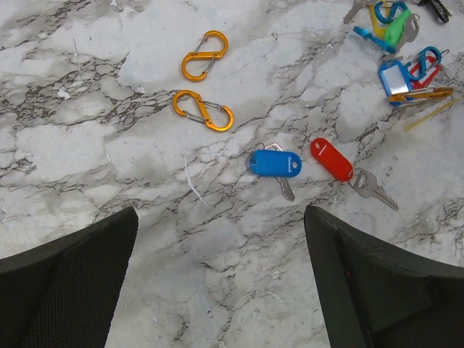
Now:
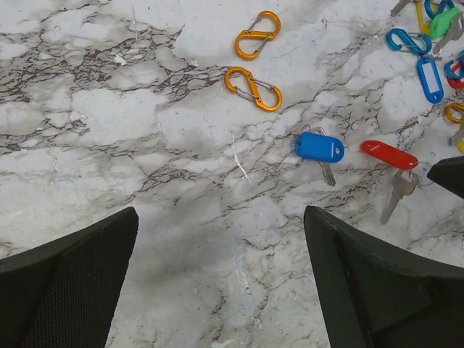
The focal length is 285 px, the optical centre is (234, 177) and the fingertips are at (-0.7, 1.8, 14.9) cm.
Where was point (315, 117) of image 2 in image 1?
[270, 133]
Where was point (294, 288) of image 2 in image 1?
[258, 307]
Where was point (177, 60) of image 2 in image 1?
[123, 89]
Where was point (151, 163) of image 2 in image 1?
[102, 195]
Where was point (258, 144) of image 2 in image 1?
[212, 166]
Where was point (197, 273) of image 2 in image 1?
[156, 301]
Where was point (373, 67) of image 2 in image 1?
[328, 76]
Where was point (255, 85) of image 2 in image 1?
[204, 107]
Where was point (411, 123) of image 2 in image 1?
[371, 129]
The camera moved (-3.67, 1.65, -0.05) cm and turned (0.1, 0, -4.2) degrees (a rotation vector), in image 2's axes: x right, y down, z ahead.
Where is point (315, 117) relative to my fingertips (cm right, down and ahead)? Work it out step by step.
Match in image 1: (270, 133)
Lens distortion: small
With the camera's turn undone = (270, 133) rotated by (-0.1, 0, 4.2) degrees = (273, 136)
Disparity in x = 273 − 315 = -42 px
Pixels from centre = 273 − 234 = 39 px
Depth = (focal length × move right − pixels from centre × move ahead) ÷ disparity = (285 × (-3.67) − 39 × (-0.05)) ÷ (-42) = (-1045.95 − (-1.95)) ÷ (-42) = -1044 ÷ (-42) = 24.9 cm
Right of the camera = (x − centre x) × depth ÷ focal length = (315 − 234) × 24.9 ÷ 285 = 7.1 cm
Down from the camera = (y − centre y) × depth ÷ focal length = (117 − 177) × 24.9 ÷ 285 = -5.2 cm
From the fingertips = (right, down, depth) − fingertips = (7.1, -5.2, 24.9) − (-0.7, 1.8, 14.9) = (7.8, -7.0, 10.0) cm
Between the fingers? no
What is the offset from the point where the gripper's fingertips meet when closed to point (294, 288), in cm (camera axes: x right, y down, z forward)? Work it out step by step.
Match in image 1: (258, 307)
Lens distortion: small
With the camera's turn undone = (258, 307) rotated by (-0.1, 0, 4.2) degrees = (248, 309)
Disparity in x = 248 − 294 = -46 px
Pixels from centre = 248 − 234 = 14 px
Depth = (focal length × move right − pixels from centre × move ahead) ÷ disparity = (285 × (-3.67) − 14 × (-0.05)) ÷ (-46) = (-1045.95 − (-0.7)) ÷ (-46) = -1045.25 ÷ (-46) = 22.7 cm
Right of the camera = (x − centre x) × depth ÷ focal length = (294 − 234) × 22.7 ÷ 285 = 4.8 cm
Down from the camera = (y − centre y) × depth ÷ focal length = (288 − 177) × 22.7 ÷ 285 = 8.8 cm
From the fingertips = (right, down, depth) − fingertips = (4.8, 8.8, 22.7) − (-0.7, 1.8, 14.9) = (5.5, 7.0, 7.8) cm
Between the fingers? no
